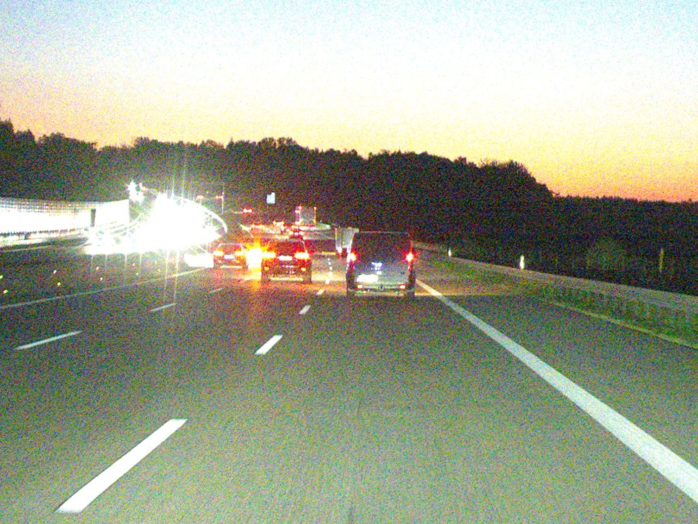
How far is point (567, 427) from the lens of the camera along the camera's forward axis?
18.0m

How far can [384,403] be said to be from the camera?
20.5 meters

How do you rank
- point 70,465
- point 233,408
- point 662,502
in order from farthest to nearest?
point 233,408 → point 70,465 → point 662,502

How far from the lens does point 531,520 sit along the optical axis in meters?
11.8

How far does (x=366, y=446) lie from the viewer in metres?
16.1

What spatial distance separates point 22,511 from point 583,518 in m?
3.24

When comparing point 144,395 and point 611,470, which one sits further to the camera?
point 144,395

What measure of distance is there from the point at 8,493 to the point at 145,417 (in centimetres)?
565

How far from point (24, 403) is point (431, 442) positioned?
491 centimetres

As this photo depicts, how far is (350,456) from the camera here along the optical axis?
15.3 m

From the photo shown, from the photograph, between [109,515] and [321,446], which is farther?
[321,446]

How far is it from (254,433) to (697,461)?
3.81m

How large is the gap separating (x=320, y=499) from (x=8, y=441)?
4.20m

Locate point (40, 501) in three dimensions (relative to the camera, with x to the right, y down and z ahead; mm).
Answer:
(-1859, 1431, 12466)

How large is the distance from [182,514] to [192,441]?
4.64 m

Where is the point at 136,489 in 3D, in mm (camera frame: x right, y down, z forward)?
(-1354, 1441, 13175)

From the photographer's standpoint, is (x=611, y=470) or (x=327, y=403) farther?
(x=327, y=403)

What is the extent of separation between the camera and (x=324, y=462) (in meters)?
14.9

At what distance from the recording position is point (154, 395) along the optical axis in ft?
69.6

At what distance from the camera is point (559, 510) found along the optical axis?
40.0ft

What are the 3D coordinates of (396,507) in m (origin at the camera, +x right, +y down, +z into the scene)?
(0.29, 1.47, 12.41)

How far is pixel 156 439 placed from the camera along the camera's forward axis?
53.4ft

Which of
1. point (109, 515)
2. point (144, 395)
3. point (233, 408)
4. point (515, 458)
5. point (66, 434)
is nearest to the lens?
point (109, 515)
